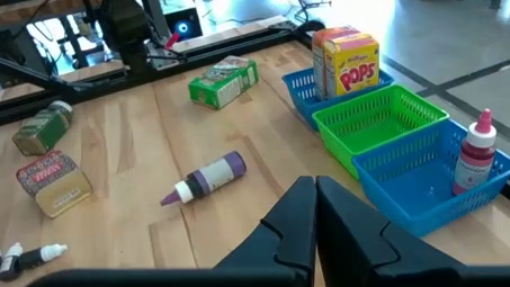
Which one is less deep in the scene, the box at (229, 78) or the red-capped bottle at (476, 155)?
That would be the red-capped bottle.
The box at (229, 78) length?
5.4 in, roughly.
